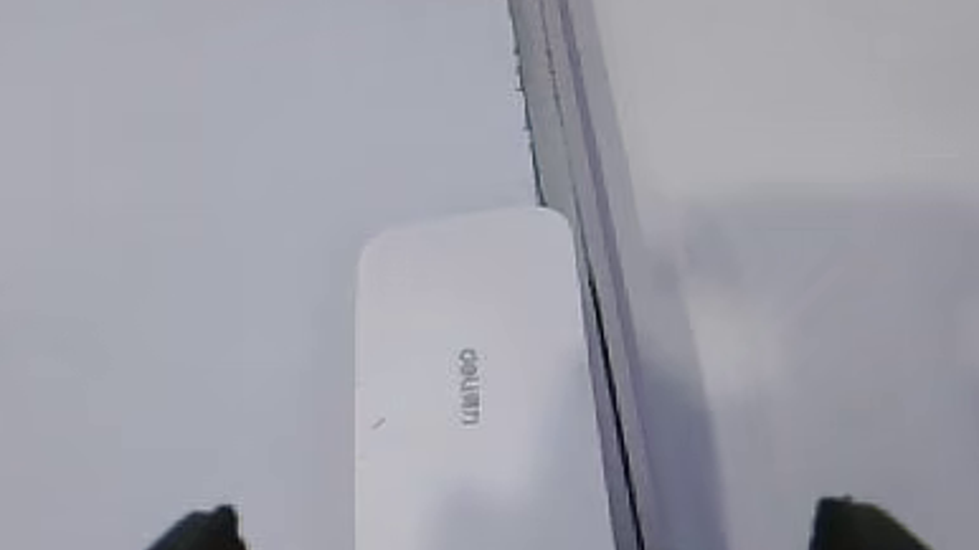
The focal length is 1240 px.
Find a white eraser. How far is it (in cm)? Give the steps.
Pixel: (478, 434)
Endpoints: (354, 474), (604, 451)
Span in the image = √((604 − 354)² + (474 − 451)²) = 251 px
Actual span ≈ 5.8 cm
Distance = focal length × actual span ÷ span in the image = 1240 × 5.8 ÷ 251 = 28.7 cm
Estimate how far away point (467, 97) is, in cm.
40.0
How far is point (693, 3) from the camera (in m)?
0.421
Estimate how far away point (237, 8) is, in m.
0.444
